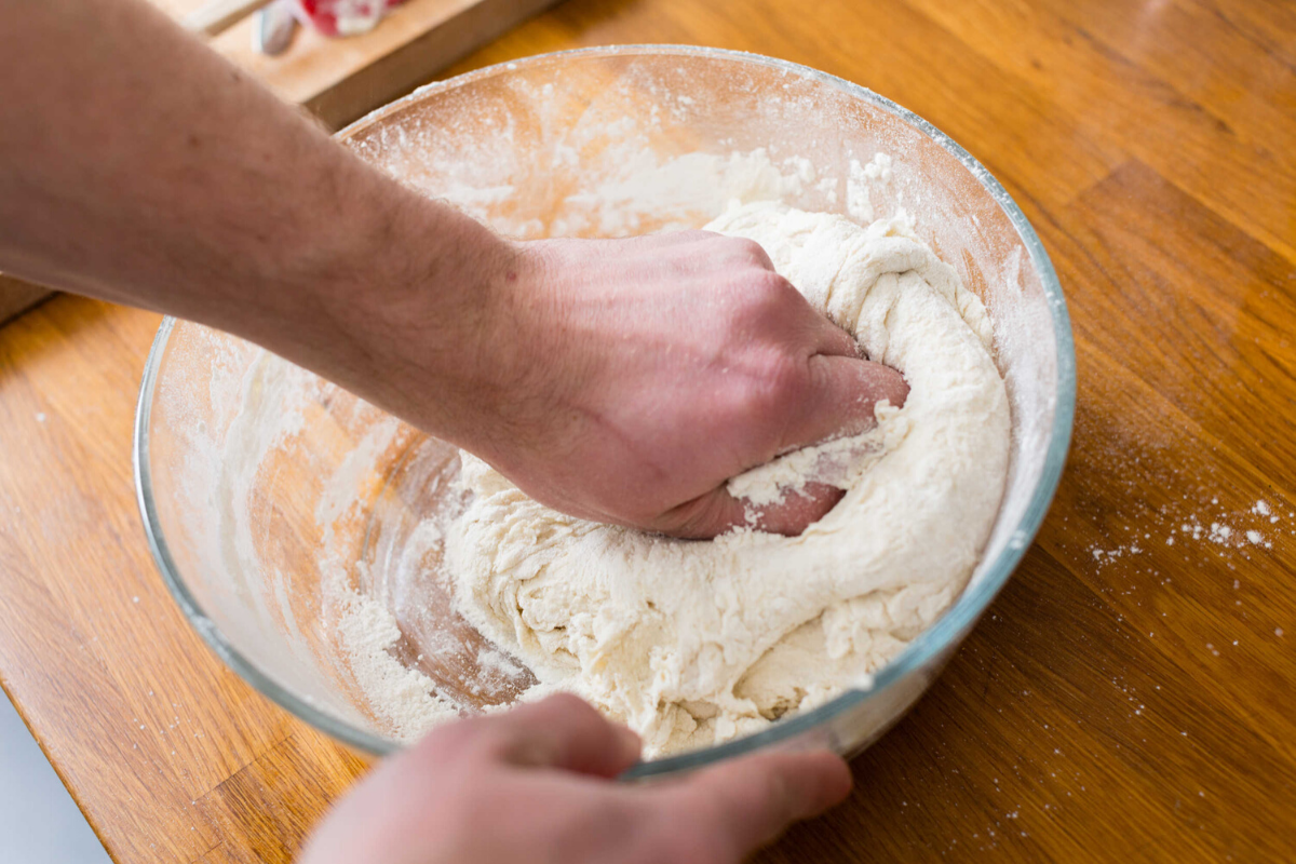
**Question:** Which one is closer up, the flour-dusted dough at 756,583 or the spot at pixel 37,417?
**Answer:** the flour-dusted dough at 756,583

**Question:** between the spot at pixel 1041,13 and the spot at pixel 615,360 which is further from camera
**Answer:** the spot at pixel 1041,13

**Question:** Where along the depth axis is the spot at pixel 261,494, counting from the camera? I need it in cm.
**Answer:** 41.6 centimeters

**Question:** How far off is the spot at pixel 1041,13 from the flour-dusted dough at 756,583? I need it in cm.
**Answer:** 27.5 centimeters

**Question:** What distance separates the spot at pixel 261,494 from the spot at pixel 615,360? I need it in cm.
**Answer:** 13.8 centimeters

